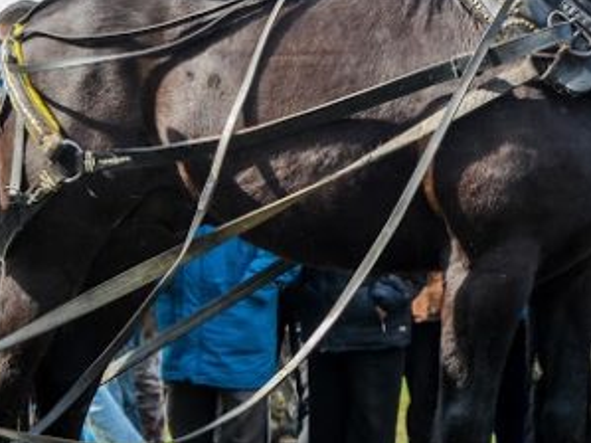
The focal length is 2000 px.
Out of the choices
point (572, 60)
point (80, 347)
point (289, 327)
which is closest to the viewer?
point (572, 60)

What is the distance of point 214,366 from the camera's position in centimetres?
1000

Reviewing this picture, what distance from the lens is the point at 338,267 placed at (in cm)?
696

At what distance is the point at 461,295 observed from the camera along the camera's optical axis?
253 inches

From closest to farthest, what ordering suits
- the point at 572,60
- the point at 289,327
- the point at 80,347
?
the point at 572,60 → the point at 80,347 → the point at 289,327

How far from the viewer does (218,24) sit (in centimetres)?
696

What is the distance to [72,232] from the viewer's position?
23.4 ft

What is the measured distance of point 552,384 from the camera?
679cm

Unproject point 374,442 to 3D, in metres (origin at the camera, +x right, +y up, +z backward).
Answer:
(0.40, -1.11, -10.11)

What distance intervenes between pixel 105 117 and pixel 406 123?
3.94 ft

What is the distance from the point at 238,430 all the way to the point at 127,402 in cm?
110

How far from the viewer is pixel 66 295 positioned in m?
7.24

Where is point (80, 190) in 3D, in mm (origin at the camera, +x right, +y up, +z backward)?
(-758, 108, -7028)

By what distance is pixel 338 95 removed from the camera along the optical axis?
6.61 m

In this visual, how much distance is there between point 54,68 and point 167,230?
74 cm

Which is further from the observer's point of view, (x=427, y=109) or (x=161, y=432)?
(x=161, y=432)

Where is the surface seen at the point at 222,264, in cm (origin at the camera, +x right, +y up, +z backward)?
(-37, -22, -1019)

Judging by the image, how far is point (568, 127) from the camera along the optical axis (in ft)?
20.6

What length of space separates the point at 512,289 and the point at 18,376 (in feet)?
6.33

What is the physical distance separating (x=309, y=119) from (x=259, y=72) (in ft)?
1.12

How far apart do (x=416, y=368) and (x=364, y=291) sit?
0.72 meters

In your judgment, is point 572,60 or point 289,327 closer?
point 572,60

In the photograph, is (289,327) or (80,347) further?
(289,327)
